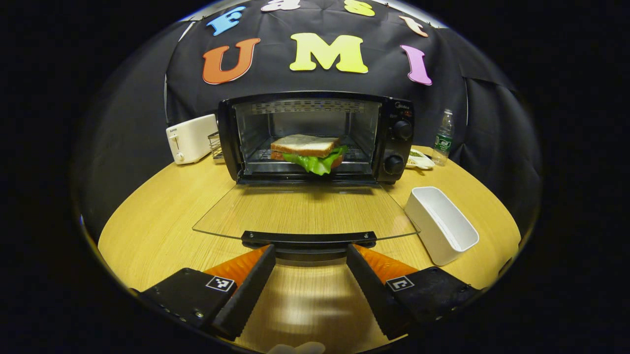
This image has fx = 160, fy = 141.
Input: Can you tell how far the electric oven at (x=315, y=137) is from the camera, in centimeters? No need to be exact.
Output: 30 centimeters
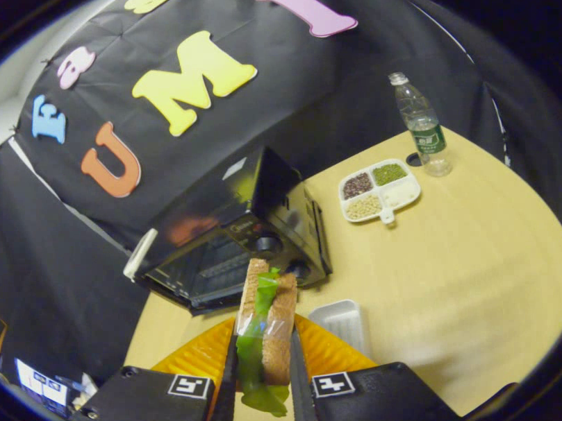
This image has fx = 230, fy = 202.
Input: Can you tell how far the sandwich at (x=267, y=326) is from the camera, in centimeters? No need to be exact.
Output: 11 centimeters
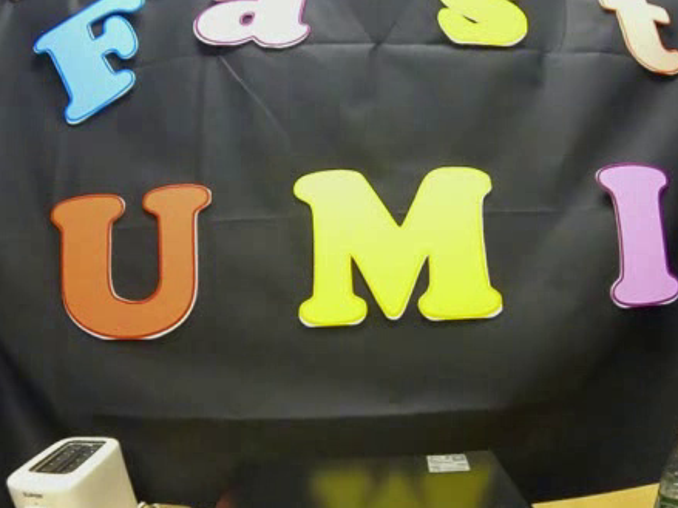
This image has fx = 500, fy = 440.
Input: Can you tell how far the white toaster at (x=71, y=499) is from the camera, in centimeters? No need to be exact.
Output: 49 centimeters
